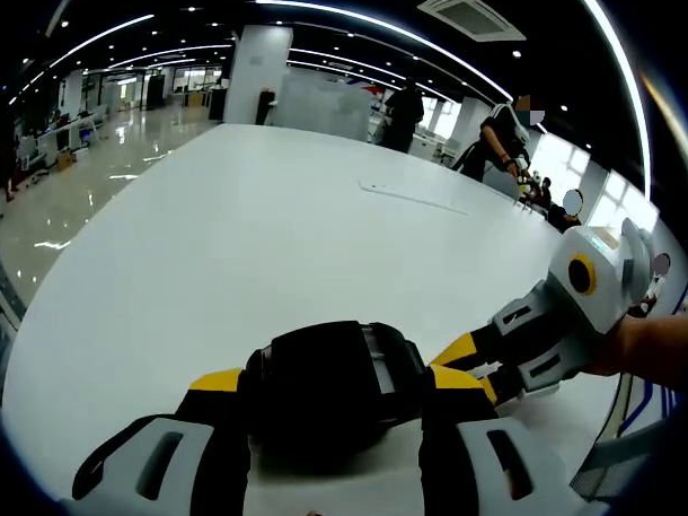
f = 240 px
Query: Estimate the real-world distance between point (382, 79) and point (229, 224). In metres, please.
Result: Estimated: 6.706 m.
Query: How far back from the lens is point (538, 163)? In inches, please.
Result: Its depth is about 159.5 in.
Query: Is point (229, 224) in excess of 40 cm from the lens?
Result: No.
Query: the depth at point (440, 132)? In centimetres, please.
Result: Close to 531.9 cm.
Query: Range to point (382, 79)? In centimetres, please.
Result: It's 494.9 cm away.
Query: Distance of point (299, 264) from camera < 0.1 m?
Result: No.
